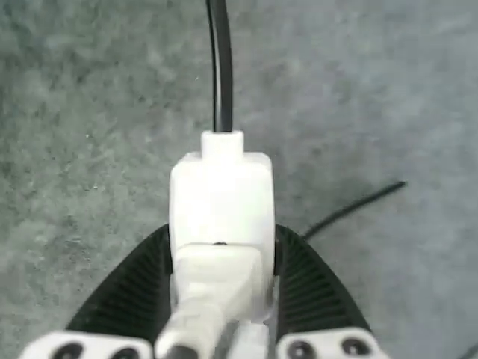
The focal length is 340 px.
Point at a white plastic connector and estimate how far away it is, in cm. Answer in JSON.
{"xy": [221, 191], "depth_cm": 10.7}
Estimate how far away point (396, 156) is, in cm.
20.9
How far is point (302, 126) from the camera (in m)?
0.188
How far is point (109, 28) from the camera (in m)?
0.153
